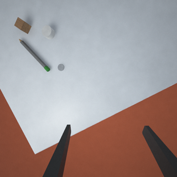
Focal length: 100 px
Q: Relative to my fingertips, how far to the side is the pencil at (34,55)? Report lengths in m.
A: Roughly 0.169 metres left.
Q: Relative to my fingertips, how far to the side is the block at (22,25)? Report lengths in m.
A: Roughly 0.194 metres left.
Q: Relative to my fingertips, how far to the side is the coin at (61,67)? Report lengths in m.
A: Roughly 0.097 metres left.
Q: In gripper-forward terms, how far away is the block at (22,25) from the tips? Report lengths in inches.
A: Roughly 8.7 inches ahead of the tips.
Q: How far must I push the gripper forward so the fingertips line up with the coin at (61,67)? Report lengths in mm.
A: About 177 millimetres.
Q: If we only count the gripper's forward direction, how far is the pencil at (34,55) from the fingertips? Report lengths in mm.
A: 196 millimetres ahead.
